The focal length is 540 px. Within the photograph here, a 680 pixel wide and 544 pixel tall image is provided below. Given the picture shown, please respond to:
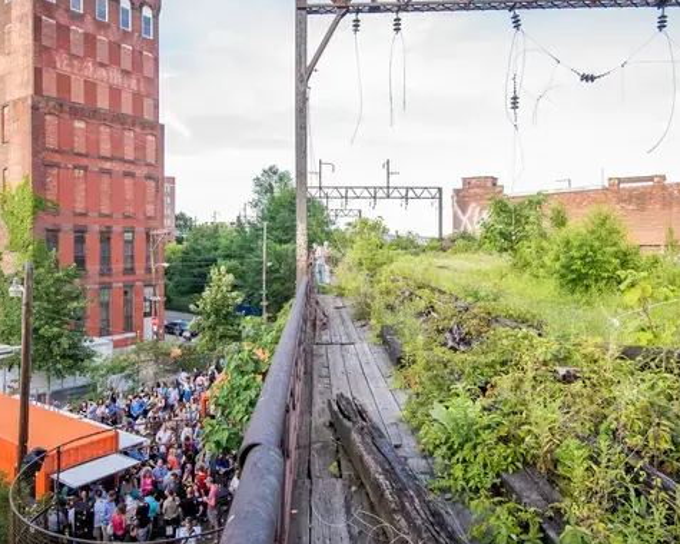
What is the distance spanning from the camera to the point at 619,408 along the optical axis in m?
3.34

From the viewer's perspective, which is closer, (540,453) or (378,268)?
(540,453)

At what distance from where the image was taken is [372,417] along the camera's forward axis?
15.7 ft

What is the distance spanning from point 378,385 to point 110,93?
33.9 metres

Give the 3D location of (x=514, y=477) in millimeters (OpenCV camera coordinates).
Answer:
(970, 1149, 3191)

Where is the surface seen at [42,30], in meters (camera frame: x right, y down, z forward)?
(-17.24, -13.96, 29.71)

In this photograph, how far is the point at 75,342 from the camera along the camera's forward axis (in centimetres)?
2148

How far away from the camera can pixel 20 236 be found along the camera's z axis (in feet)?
97.2

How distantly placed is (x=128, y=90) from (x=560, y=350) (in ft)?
118

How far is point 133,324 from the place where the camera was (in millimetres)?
34650

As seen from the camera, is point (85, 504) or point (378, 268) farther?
point (378, 268)

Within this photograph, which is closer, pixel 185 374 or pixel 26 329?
pixel 26 329

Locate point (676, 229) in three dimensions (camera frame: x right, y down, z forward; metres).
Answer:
(17.96, -2.31, 30.72)

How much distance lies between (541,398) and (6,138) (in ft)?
116

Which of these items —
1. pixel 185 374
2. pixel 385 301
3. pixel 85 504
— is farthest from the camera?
pixel 185 374

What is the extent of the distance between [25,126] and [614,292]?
31414mm

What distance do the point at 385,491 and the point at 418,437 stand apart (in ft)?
4.08

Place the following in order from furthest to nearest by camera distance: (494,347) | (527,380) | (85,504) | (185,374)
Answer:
(185,374) > (85,504) > (494,347) > (527,380)

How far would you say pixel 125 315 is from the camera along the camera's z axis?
34186mm

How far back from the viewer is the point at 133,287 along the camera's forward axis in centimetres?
3483

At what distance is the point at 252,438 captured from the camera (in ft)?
4.56

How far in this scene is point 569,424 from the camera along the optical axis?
3.34 metres

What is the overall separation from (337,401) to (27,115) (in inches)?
1250
